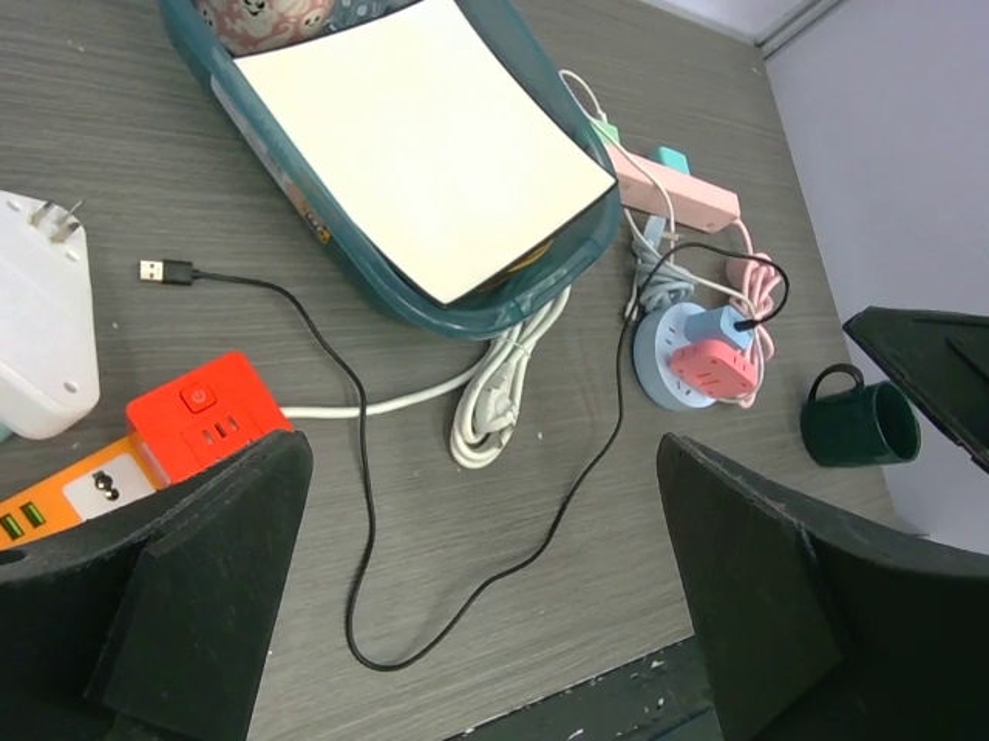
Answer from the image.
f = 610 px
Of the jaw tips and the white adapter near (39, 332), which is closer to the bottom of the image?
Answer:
the jaw tips
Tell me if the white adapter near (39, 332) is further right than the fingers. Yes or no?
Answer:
no
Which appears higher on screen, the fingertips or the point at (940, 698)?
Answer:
the fingertips
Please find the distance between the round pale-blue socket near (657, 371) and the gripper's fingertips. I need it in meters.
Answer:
0.420 meters
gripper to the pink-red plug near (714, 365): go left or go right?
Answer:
right
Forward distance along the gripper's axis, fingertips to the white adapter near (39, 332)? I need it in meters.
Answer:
0.113 meters
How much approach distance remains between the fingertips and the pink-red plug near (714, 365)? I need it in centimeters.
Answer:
25.1 centimeters
